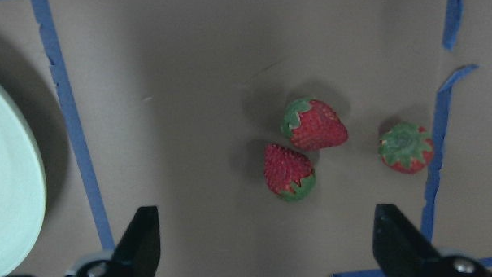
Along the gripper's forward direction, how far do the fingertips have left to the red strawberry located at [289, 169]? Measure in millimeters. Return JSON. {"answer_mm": 76}
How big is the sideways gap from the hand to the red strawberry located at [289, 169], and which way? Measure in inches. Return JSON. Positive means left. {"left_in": -0.7}
